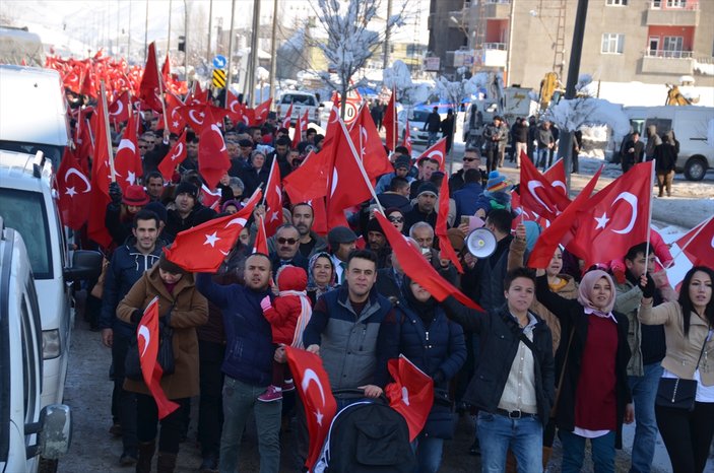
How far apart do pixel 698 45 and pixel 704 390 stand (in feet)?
220

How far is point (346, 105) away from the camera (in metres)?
25.6

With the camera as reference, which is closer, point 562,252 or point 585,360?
point 585,360

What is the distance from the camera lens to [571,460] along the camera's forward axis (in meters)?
7.07

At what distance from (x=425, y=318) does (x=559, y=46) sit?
67255mm

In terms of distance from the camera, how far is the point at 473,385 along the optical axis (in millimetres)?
6504

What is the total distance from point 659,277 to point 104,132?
6.39 meters

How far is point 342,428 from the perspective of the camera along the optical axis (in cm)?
585

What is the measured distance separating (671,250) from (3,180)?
8.28 m

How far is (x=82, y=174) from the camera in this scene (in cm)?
1123

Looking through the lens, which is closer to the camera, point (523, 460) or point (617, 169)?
point (523, 460)

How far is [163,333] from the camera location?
7113 millimetres

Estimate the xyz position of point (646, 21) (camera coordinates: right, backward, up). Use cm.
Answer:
(1746, -7056, 1295)

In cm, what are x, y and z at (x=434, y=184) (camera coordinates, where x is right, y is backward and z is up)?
(78, -1190, 53)

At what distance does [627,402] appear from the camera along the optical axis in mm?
6938

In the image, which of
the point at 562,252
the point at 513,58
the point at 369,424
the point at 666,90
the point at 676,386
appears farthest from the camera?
the point at 513,58

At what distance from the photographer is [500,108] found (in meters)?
41.6

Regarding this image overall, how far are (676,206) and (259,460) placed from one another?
1971 cm

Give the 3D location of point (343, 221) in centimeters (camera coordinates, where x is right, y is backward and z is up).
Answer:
(-11, -973, 12)

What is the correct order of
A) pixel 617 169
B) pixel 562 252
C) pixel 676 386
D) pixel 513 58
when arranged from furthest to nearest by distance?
pixel 513 58, pixel 617 169, pixel 562 252, pixel 676 386

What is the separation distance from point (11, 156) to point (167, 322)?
218 centimetres

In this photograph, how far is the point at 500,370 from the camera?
644cm
